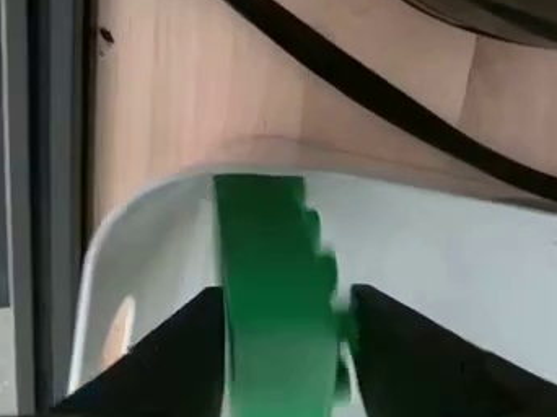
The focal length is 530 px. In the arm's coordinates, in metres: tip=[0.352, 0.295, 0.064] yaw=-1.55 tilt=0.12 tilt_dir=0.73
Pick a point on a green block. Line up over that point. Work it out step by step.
Green block: at (277, 311)
Going straight down, the gripper lands at: (284, 303)
Error right in the picture ~ -0.002 m
Error up in the picture ~ 0.009 m
Picture right, in the arm's axes = (cos(yaw), sin(yaw)) = (cos(-1.55), sin(-1.55)) = (0.021, -1.000)
Picture up, in the arm's axes = (-sin(yaw), cos(yaw)) = (1.000, 0.021)
Move = error right * picture right + error up * picture up = -0.002 * (0.021, -1.000) + 0.009 * (1.000, 0.021) = (0.009, 0.002) m
Goal = tip + move = (0.352, 0.295) + (0.009, 0.002) = (0.361, 0.297) m
Distance to move = sqrt(0.009**2 + 0.002**2) = 0.009 m
Already lined up (within 0.02 m)? 0.009 < 0.02, so yes
